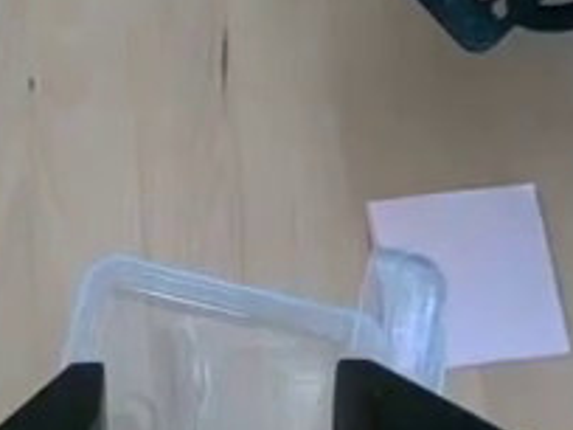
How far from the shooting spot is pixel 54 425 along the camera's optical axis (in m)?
0.082

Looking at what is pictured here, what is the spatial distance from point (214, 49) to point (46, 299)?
0.138 metres

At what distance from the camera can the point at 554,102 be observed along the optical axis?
44.9cm

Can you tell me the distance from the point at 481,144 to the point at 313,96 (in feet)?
0.261

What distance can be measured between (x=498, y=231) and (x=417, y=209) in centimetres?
3.7

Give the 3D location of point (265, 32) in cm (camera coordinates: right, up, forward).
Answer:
(-1.1, 8.4, 43.0)

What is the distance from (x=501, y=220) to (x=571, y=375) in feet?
0.240

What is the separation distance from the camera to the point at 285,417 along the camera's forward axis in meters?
0.388

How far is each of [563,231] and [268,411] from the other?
15.7 centimetres

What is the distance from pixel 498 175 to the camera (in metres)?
0.435

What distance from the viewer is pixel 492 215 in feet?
1.398

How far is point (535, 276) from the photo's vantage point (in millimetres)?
424

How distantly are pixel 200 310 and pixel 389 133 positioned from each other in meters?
0.119

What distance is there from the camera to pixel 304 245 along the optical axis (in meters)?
0.408

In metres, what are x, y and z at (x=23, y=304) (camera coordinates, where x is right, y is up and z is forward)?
(-0.112, -0.038, 0.377)

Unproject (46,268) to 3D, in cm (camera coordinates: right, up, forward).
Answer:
(-10.3, -2.3, 38.3)

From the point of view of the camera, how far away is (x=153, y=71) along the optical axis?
41.4cm

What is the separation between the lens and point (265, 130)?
41.8cm
